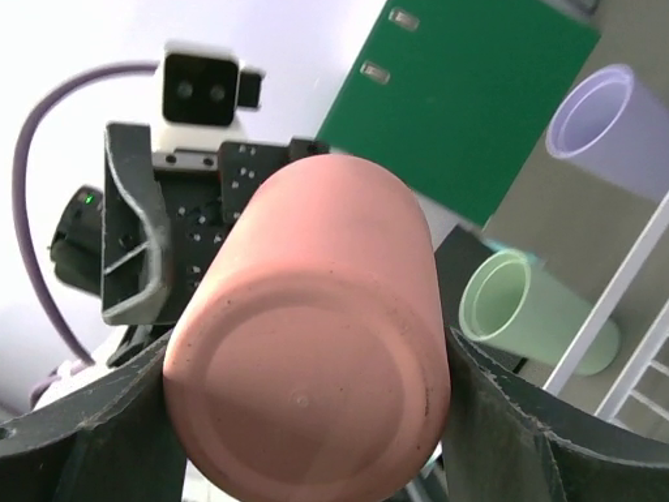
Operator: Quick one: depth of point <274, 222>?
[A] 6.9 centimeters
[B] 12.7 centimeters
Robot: B
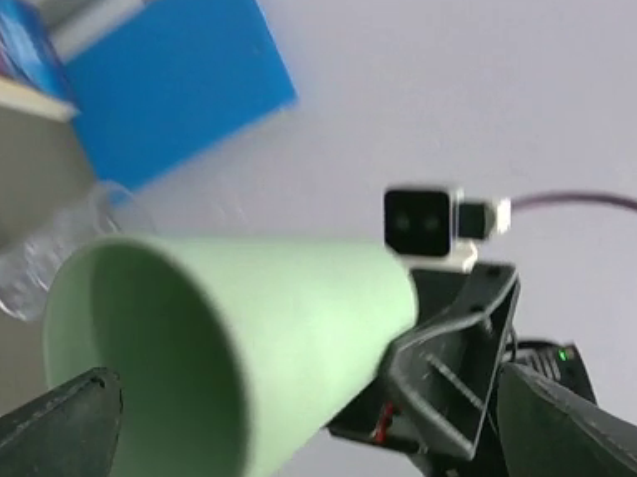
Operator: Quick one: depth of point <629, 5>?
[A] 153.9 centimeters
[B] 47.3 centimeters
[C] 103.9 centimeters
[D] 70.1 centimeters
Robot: D
